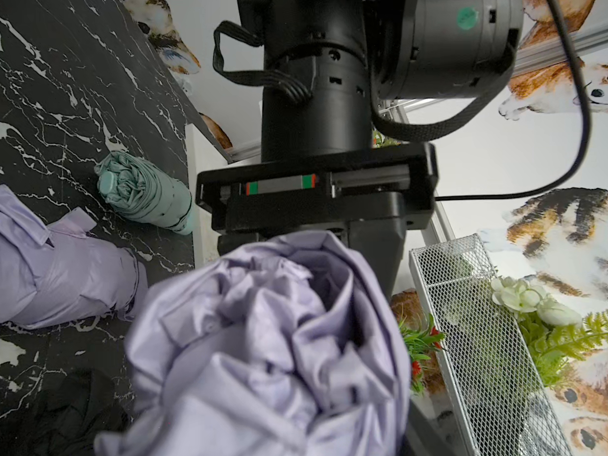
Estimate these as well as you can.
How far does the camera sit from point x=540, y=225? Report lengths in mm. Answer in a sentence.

The z-distance from the camera to point x=540, y=225 is 660 mm.

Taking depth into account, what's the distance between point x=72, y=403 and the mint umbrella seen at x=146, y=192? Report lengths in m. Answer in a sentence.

The distance of point x=72, y=403 from the mint umbrella seen at x=146, y=192 is about 0.175 m.

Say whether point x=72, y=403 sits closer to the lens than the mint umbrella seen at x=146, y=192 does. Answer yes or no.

yes

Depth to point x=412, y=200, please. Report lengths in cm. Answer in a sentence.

Point x=412, y=200 appears at a camera distance of 13.2 cm.

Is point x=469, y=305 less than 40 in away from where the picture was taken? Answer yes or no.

yes

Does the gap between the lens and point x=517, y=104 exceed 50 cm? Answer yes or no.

yes

